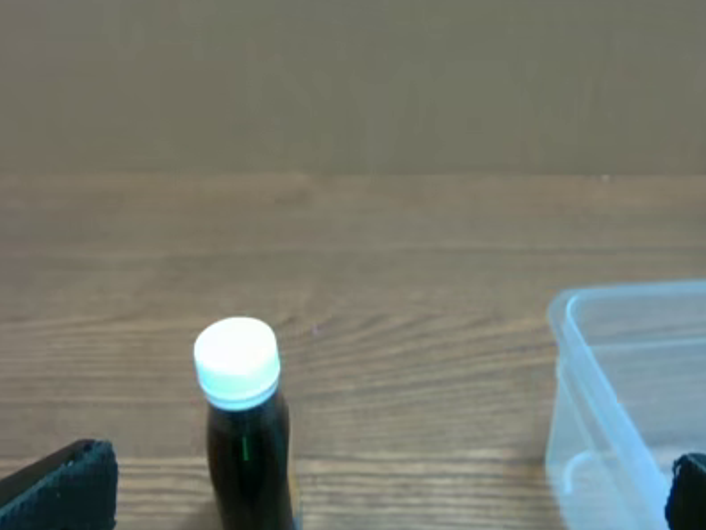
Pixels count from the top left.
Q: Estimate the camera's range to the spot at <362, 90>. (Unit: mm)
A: 567
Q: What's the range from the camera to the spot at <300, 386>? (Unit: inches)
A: 13.7
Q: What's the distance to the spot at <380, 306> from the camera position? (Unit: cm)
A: 41.5
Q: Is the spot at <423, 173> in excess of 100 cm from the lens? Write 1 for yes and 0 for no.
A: 0
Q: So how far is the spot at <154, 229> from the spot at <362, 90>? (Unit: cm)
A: 23.5
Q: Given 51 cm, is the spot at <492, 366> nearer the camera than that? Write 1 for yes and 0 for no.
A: 1
